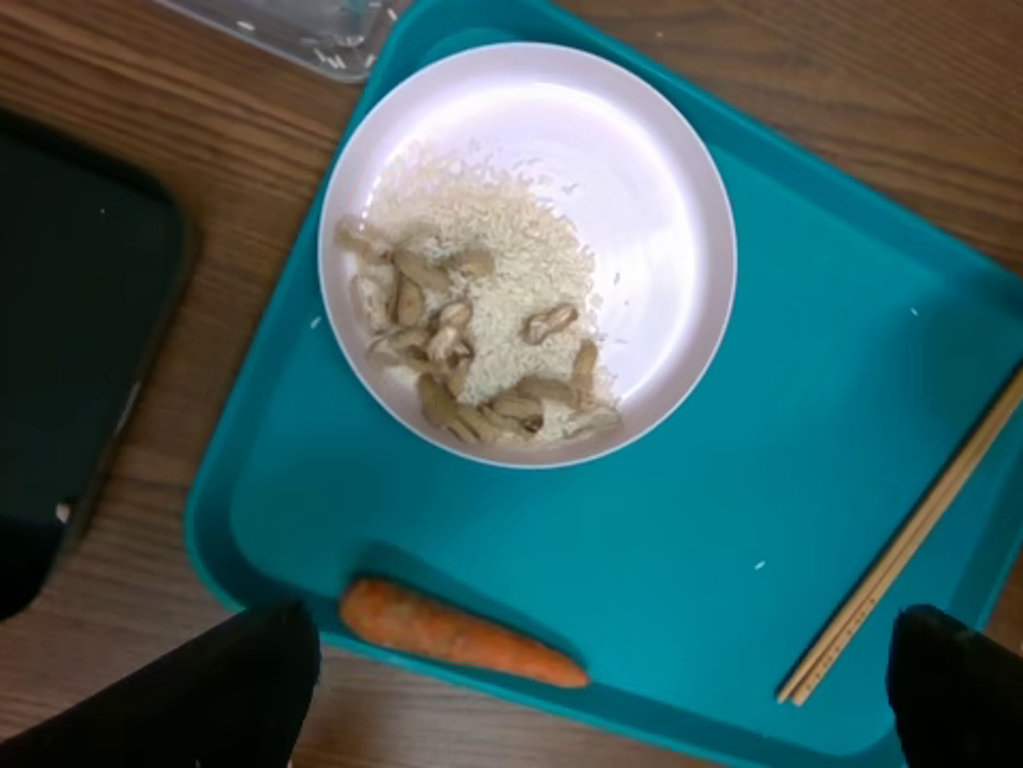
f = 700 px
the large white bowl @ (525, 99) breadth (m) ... 0.186
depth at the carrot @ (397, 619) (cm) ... 30.5
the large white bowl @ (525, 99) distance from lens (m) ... 0.308
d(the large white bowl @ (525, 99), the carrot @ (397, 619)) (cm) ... 23.8
